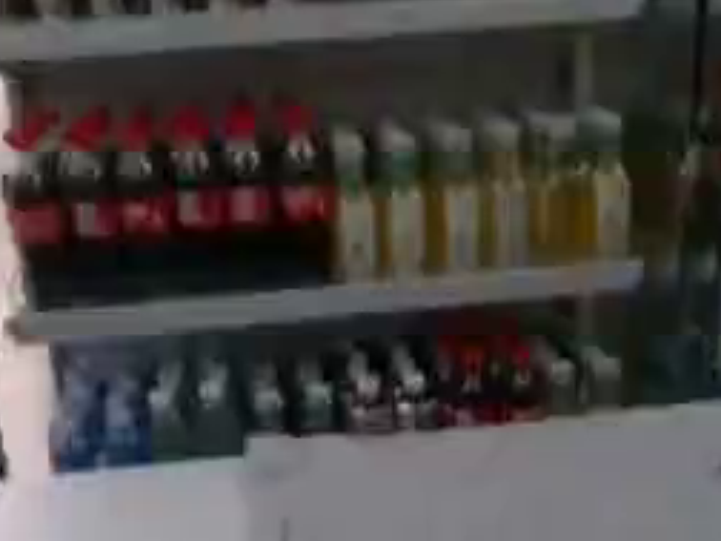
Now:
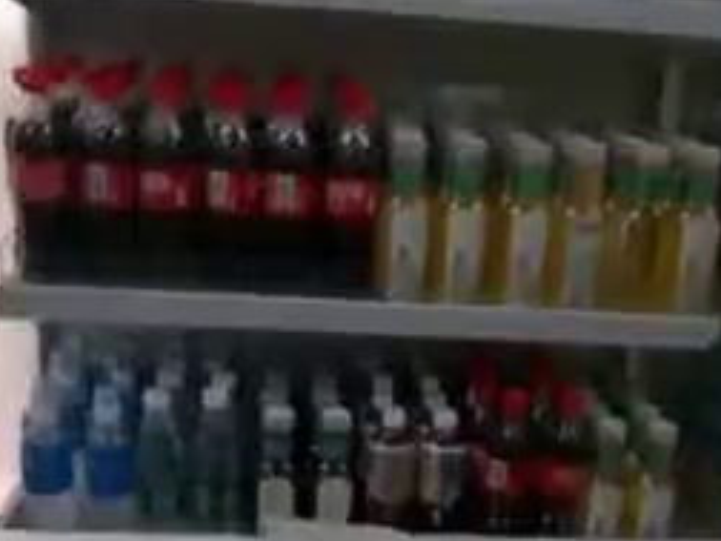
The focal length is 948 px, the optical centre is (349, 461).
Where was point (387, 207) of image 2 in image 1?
[336, 205]
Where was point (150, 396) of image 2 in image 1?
[155, 396]
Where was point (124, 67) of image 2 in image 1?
[96, 117]
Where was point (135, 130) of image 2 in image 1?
[112, 169]
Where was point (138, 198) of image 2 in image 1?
[122, 227]
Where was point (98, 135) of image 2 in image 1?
[81, 178]
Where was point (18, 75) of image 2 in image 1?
[7, 137]
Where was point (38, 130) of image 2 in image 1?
[29, 180]
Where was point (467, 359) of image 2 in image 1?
[430, 330]
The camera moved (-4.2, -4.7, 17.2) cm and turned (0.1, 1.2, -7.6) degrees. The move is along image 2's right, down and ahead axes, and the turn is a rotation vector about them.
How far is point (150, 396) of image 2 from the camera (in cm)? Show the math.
In image 1: (155, 396)
Lens distortion: small
Corrected for the turn = (155, 396) rotated by (-0.1, -1.2, 7.6) degrees = (145, 371)
Disparity in y = 371 − 396 = -25 px
Pixels from centre = 371 − 461 = -90 px
Depth = (focal length × move down − pixels from centre × move ahead) / disparity = (948 × (-4.7) − (-90) × 17.2) / (-25) = (-4455.6 − (-1548)) / (-25) = -2907.6 / (-25) = 116.3 cm
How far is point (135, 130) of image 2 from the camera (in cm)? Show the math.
In image 1: (112, 169)
Lens distortion: small
Corrected for the turn = (112, 169) rotated by (-0.1, -1.2, 7.6) degrees = (132, 139)
Disparity in y = 139 − 130 = 9 px, too small to triangulate
Depth by eye ≈ 107.8 cm
